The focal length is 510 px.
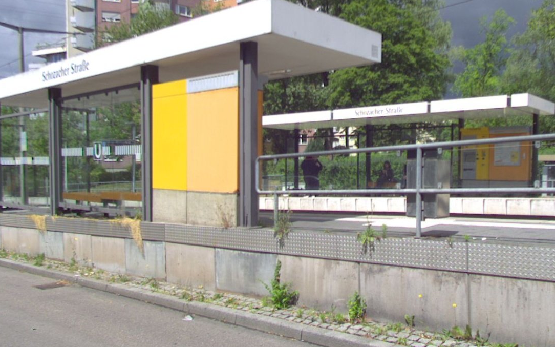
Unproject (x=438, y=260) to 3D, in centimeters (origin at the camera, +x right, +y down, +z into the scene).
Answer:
(147, 77, 457)

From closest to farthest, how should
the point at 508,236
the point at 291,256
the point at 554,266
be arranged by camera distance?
the point at 554,266, the point at 508,236, the point at 291,256

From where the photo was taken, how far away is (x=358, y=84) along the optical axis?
3477cm

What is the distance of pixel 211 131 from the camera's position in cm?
701

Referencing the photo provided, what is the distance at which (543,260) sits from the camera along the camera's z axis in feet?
12.8

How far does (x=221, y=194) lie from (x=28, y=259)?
20.0 feet

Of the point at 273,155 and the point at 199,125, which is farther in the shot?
the point at 199,125

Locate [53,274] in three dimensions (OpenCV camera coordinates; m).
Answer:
(-3.88, 1.71, 9.11)

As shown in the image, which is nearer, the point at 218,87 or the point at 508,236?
the point at 508,236

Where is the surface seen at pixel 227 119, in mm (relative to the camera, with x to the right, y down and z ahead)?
(-646, -690, 6755)

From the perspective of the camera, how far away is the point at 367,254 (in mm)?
5135

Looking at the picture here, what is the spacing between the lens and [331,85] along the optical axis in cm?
3774

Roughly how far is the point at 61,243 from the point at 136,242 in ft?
10.1

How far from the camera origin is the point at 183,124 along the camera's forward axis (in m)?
7.45

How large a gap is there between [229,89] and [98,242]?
13.6 feet

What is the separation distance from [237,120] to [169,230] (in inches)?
81.9

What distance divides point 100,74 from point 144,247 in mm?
3066

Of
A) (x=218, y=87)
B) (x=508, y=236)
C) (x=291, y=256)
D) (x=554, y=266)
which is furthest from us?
(x=218, y=87)

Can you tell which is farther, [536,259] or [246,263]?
[246,263]

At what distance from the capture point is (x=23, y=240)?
462 inches

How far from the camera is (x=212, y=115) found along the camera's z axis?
6.94m

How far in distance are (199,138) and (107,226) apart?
2.92m

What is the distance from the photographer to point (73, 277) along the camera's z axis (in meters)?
8.75
